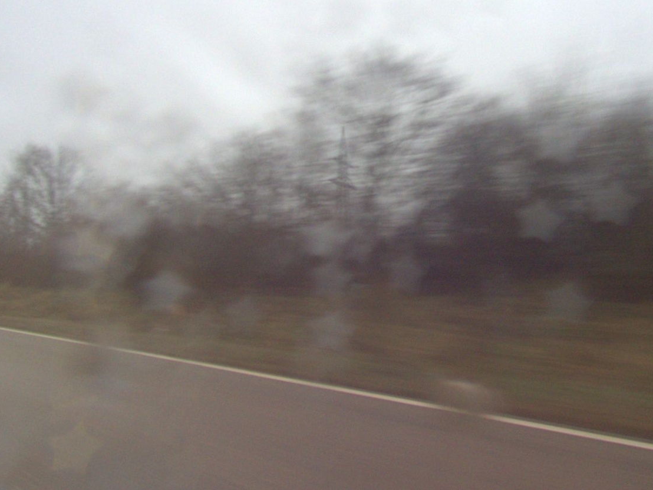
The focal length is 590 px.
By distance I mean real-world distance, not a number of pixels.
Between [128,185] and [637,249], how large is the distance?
61.3 ft

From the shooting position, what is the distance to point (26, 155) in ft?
105

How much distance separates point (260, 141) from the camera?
18.9 meters

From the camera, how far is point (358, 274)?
13312 millimetres

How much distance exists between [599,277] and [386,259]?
4.65 meters

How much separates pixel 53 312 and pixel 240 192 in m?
7.95

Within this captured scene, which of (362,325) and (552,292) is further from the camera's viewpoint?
(362,325)

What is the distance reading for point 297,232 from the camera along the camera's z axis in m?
14.8

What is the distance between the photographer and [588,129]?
10.9 meters

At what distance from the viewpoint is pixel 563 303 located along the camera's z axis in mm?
9157

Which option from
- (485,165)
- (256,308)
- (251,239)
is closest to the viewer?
(485,165)

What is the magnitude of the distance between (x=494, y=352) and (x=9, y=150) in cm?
3328

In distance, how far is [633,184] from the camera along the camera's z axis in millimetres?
9501

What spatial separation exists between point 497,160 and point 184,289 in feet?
32.6

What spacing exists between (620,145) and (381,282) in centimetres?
535

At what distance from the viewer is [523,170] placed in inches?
452

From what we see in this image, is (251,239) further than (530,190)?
Yes

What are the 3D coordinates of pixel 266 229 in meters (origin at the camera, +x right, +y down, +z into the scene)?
(-1.62, -0.40, 16.22)

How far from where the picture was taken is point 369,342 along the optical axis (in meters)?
10.3

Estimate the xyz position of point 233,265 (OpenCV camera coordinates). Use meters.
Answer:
(-2.56, 0.57, 16.63)

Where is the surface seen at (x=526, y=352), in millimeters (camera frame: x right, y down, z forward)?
(2951, 1540, 8439)

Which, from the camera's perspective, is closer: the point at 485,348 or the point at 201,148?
the point at 485,348

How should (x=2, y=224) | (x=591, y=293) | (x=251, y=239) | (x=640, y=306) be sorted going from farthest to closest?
(x=2, y=224) > (x=251, y=239) > (x=591, y=293) > (x=640, y=306)
